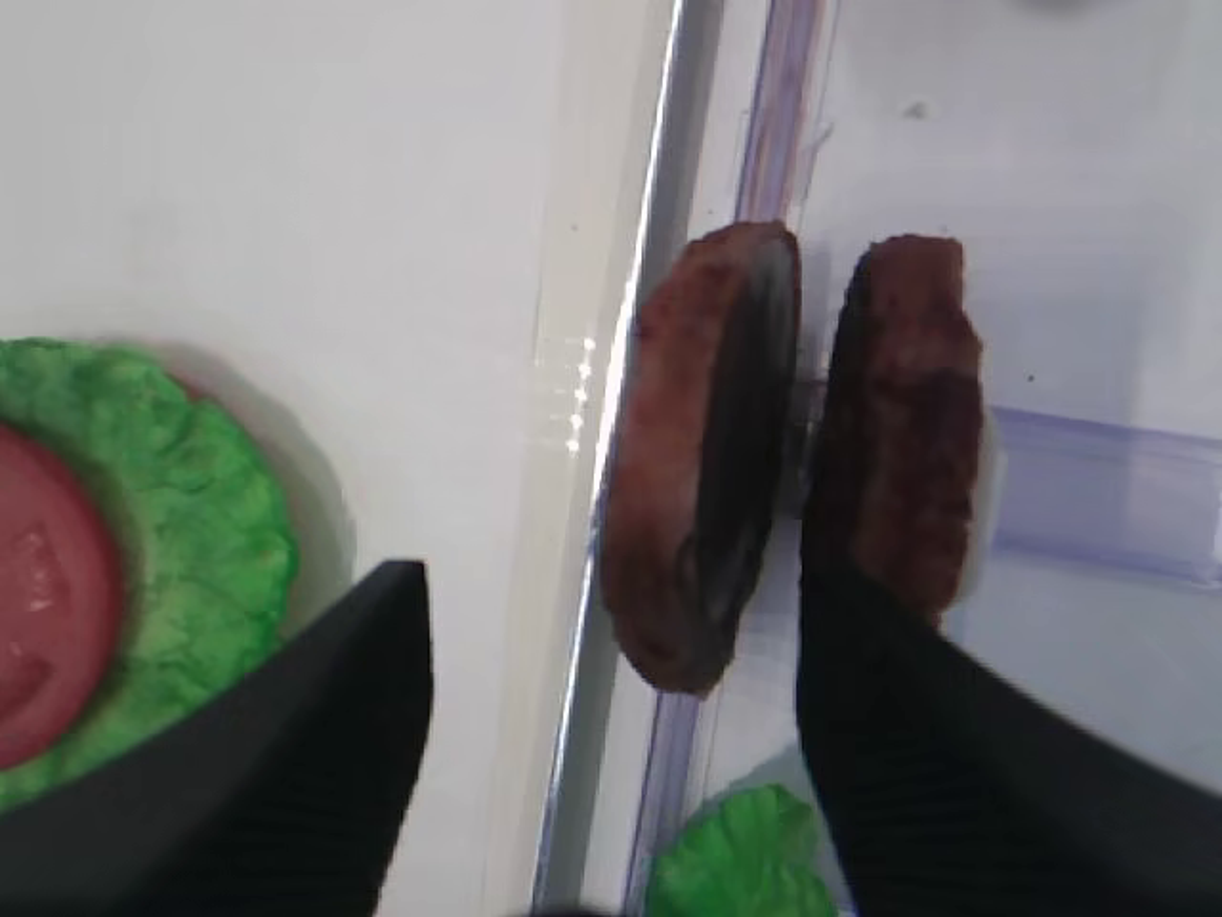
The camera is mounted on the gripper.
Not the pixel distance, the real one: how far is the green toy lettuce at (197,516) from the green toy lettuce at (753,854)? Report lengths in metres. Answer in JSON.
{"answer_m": 0.15}

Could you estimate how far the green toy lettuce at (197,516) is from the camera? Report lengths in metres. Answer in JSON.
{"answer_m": 0.22}

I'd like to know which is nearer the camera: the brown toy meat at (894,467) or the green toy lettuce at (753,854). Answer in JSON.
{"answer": "brown toy meat"}

